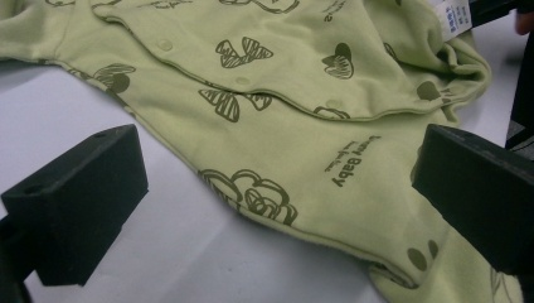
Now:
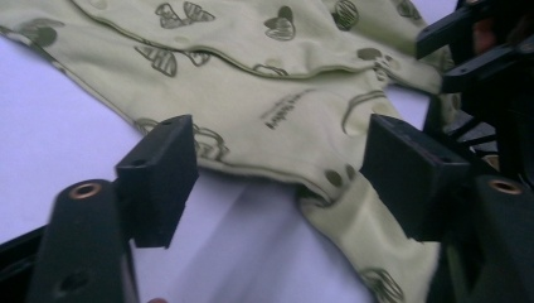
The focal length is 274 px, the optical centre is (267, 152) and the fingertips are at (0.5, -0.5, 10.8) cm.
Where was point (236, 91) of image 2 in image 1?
[297, 137]
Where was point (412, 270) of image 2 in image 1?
out of view
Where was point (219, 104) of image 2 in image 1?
[282, 152]
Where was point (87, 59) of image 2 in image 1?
[155, 104]
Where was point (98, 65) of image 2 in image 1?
[165, 109]
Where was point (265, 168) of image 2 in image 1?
[339, 241]
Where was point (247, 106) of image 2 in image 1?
[310, 155]
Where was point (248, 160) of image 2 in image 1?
[320, 228]
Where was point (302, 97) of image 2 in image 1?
[368, 147]
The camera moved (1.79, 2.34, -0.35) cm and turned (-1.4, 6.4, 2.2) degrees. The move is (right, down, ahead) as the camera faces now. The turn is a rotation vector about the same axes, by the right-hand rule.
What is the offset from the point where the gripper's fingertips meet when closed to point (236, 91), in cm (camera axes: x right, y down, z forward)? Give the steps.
Match in image 1: (297, 137)
Lens distortion: small
With the camera's turn undone = (297, 137) rotated by (1.4, -6.4, -2.2) degrees = (266, 130)
Shift in y = 130 − 91 = 39 px
Pixels from centre = 130 − 152 = -22 px
Depth = (focal length × move down − pixels from centre × move ahead) ÷ shift = (274 × 2.34 − (-22) × (-0.35)) ÷ 39 = (641.16 − 7.7) ÷ 39 = 633.46 ÷ 39 = 16.2 cm
Right of the camera = (x − centre x) × depth ÷ focal length = (236 − 267) × 16.2 ÷ 274 = -1.8 cm
Down from the camera = (y − centre y) × depth ÷ focal length = (91 − 152) × 16.2 ÷ 274 = -3.6 cm
From the fingertips = (right, down, depth) − fingertips = (-1.8, -3.6, 16.2) − (0.5, -0.5, 10.8) = (-2.3, -3.1, 5.4) cm
Would the fingertips close on that exact spot? no
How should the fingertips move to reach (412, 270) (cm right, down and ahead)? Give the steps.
Match in image 1: out of view, so can't triangulate
Depth ≈ 12.4 cm
Right of the camera = (x − centre x) × depth ÷ focal length = (412 − 267) × 12.4 ÷ 274 = 6.6 cm
Down from the camera = (y − centre y) × depth ÷ focal length = (270 − 152) × 12.4 ÷ 274 = 5.3 cm
From the fingertips = (right, down, depth) − fingertips = (6.6, 5.3, 12.4) − (0.5, -0.5, 10.8) = (6.1, 5.8, 1.6) cm
Would the fingertips close on that exact spot? no
